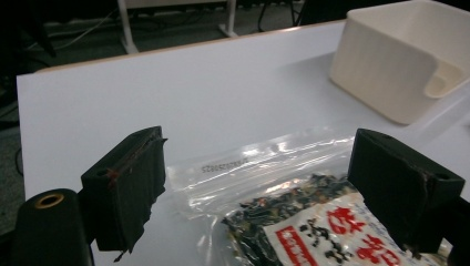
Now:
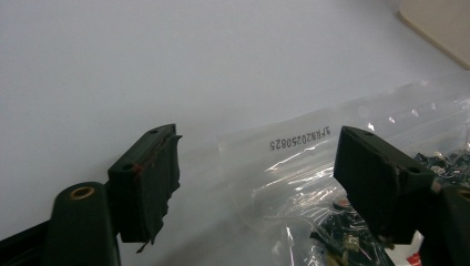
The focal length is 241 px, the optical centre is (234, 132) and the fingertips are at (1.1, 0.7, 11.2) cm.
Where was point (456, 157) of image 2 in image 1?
[338, 176]
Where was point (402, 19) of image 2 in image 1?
[334, 83]
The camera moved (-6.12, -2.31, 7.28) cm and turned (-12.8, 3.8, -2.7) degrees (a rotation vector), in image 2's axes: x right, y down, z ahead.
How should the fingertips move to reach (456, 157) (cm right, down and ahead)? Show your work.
Same point in image 1: (338, 176)
Lens distortion: small
With the camera's turn undone = (338, 176) rotated by (12.8, -3.8, 2.7) degrees = (317, 126)
Parallax in x = 317 - 456 = -139 px
Pixels from centre = 317 - 234 = 83 px
Depth = (focal length * move right - pixels from centre * move ahead) / parallax = (241 * (-6.12) - 83 * 7.28) / (-139) = (-1474.92 - 604.24) / (-139) = -2079.16 / (-139) = 15.0 cm
Right of the camera ~ 14.0 cm
Down from the camera ~ 1.6 cm
From the fingertips = (right, down, depth) - fingertips = (14.0, 1.6, 15.0) - (1.1, 0.7, 11.2) = (12.9, 0.9, 3.8) cm
Between the fingers? no
